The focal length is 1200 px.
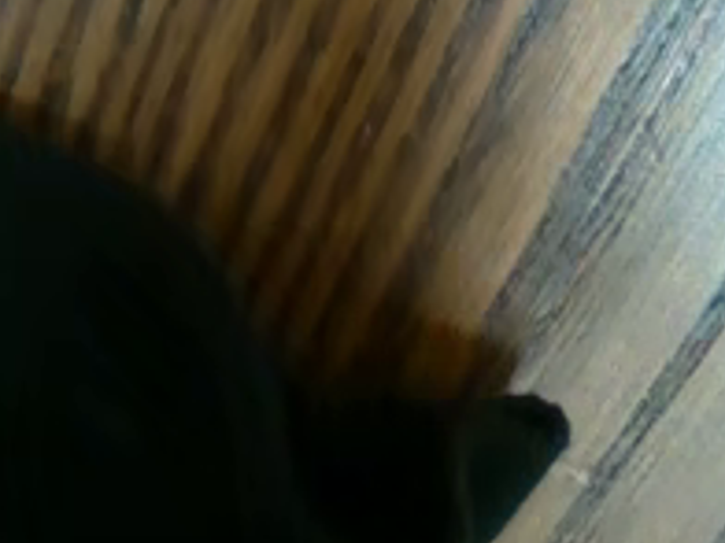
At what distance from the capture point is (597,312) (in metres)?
0.087

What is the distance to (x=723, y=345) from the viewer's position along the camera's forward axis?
89 mm

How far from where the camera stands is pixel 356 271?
86 mm

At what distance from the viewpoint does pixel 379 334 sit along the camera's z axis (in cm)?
8.9

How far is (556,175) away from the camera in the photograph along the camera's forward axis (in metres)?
0.083

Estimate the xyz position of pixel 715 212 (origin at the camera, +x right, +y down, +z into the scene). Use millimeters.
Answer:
(24, -4, 84)

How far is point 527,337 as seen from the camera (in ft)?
0.290

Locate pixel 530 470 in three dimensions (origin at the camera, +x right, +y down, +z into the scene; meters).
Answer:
(0.012, 0.015, 0.092)

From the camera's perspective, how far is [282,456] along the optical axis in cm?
8.9

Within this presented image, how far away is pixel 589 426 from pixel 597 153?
0.022 m

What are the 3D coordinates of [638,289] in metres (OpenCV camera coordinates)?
(0.019, 0.001, 0.087)

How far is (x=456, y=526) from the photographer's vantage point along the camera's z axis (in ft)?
0.291

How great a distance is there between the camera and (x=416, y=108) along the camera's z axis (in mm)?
81

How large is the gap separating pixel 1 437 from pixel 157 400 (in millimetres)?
13

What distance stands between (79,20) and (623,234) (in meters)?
0.040
